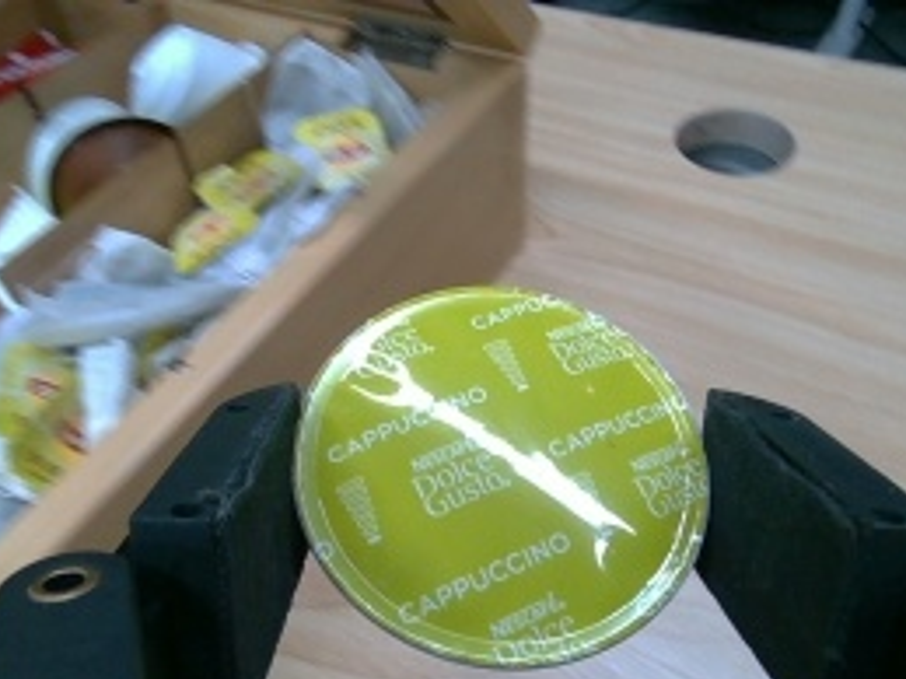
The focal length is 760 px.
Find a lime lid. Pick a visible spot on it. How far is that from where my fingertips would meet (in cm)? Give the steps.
Where the fingertips would meet: at (499, 464), depth ≈ 11.2 cm
Lime lid: at (505, 463), depth ≈ 8.3 cm
Forward = object depth − fingertip depth = 8.3 − 11.2 = -2.9 cm
Right of the fingertips ≈ -0.2 cm
Down from the fingertips ≈ -0.2 cm
Straight-line distance = √(forward² + right² + down²) = √((-2.9)² + (-0.2)² + (-0.2)²) = 2.9 cm
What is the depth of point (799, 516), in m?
0.075
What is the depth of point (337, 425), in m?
0.086
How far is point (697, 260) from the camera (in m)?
0.284
